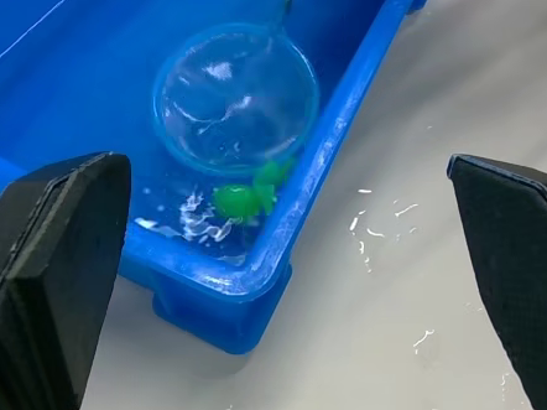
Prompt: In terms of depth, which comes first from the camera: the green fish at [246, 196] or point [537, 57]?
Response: green fish at [246, 196]

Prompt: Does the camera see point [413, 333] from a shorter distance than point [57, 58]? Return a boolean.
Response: true

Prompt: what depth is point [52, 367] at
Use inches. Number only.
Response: 2.5

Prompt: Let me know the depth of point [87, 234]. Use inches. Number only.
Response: 2.7

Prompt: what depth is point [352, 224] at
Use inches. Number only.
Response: 9.5

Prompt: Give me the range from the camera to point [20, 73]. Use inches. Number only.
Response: 9.5

